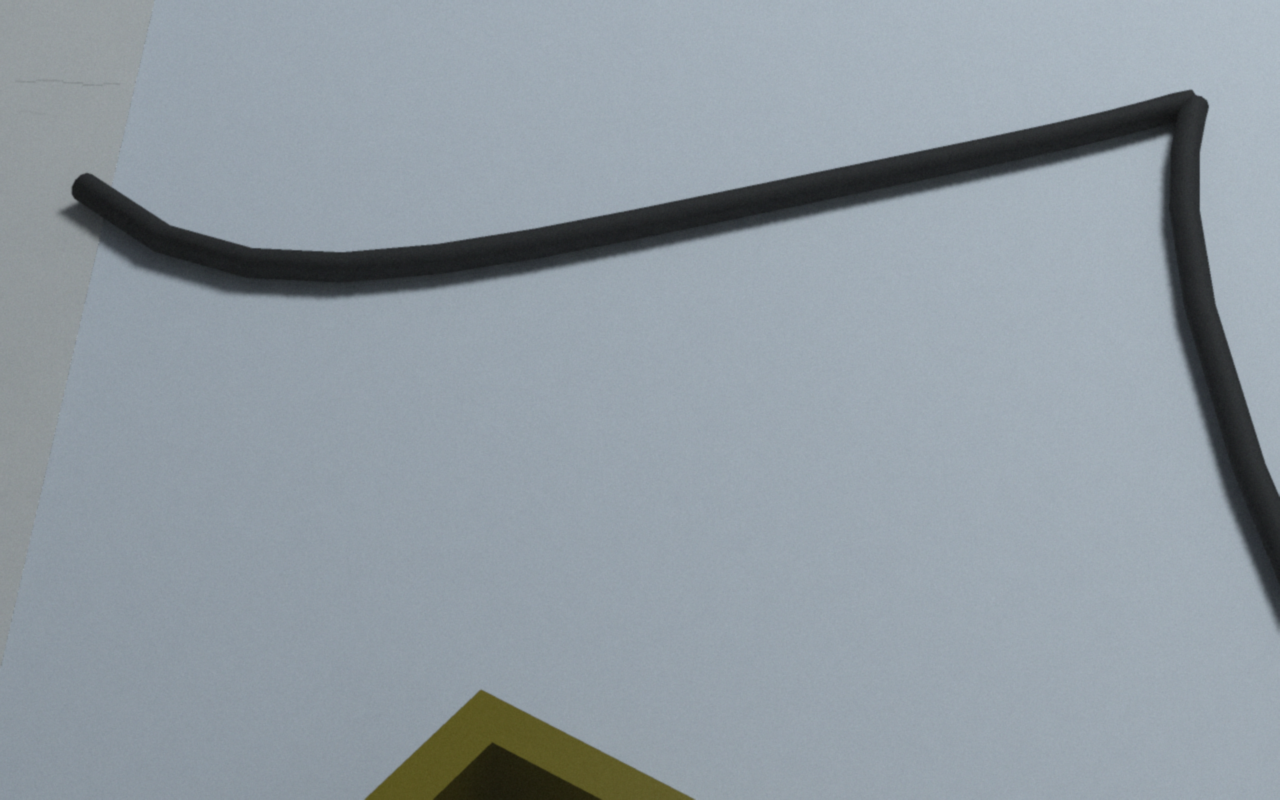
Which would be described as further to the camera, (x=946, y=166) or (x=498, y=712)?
(x=946, y=166)

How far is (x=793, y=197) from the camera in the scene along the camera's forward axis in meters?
0.495

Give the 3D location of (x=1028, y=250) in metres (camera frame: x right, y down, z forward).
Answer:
(0.064, -0.025, 0.492)

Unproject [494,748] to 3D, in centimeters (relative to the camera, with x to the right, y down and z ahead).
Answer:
(-1.9, 4.4, 37.9)

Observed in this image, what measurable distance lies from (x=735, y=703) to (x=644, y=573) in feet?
0.095

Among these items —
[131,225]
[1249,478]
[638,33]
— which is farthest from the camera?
[638,33]

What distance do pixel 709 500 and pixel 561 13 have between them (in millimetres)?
138

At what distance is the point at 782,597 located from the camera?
0.423 metres

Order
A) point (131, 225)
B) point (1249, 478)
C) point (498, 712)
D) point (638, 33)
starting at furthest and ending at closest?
point (638, 33), point (131, 225), point (1249, 478), point (498, 712)

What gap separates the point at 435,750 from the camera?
1.237 ft

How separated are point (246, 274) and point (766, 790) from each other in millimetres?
135

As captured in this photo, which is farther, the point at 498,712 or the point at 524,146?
the point at 524,146

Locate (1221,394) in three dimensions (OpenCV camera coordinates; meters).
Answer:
(0.089, -0.001, 0.455)

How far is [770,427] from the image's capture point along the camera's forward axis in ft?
1.487

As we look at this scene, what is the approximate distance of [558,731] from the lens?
38.1 cm

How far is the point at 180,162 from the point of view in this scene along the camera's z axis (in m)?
0.504

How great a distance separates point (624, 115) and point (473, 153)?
2.9 cm

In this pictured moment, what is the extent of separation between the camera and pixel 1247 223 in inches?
19.67

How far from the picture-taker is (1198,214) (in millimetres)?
493

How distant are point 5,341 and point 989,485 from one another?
0.504 ft

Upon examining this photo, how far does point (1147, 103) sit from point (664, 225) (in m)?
0.092

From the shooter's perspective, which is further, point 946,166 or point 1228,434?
point 946,166

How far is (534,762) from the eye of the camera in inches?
14.81
